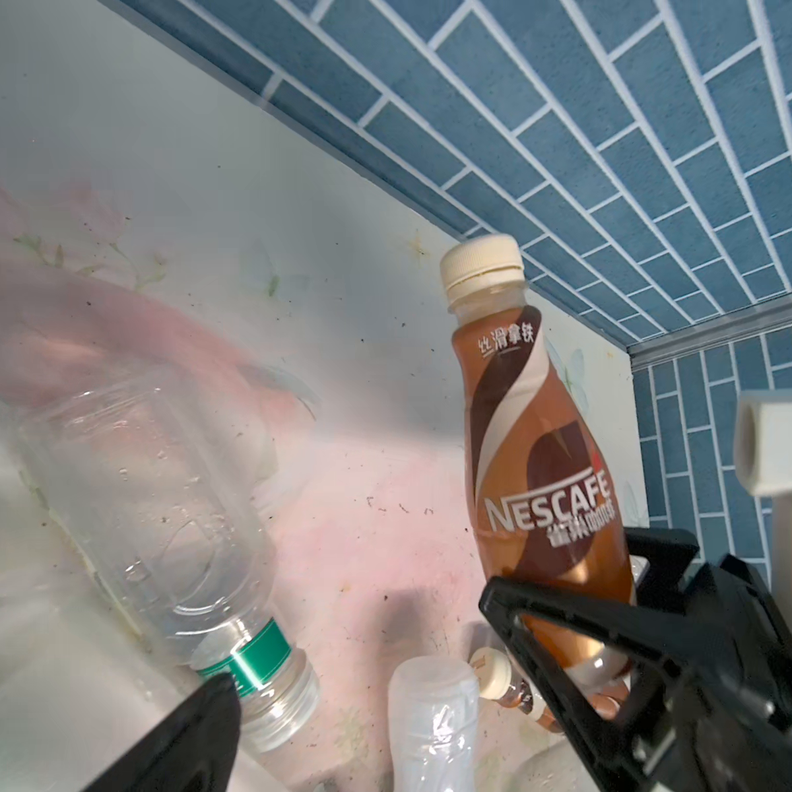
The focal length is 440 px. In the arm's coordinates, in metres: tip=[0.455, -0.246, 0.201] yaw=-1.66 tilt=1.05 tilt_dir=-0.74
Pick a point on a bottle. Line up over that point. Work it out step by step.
Bottle: pixel (544, 509)
Going straight down, the gripper lands at: (203, 637)
Offset right in the picture ≈ 0.062 m
Offset up in the picture ≈ 0.042 m
Picture right, in the arm's axes = (cos(yaw), sin(yaw)) = (cos(-1.66), sin(-1.66)) = (-0.089, -0.996)
Picture up, in the arm's axes = (-sin(yaw), cos(yaw)) = (0.996, -0.089)
Move = offset right × picture right + offset up × picture up = 0.062 × (-0.089, -0.996) + 0.042 × (0.996, -0.089) = (0.036, -0.065) m
Target = tip + move = (0.455, -0.246) + (0.036, -0.065) = (0.491, -0.311) m
Distance to move = √(0.036² + (-0.065)²) = 0.074 m
Lined up before moving (within 0.02 m)? 0.074 ≥ 0.02, so no
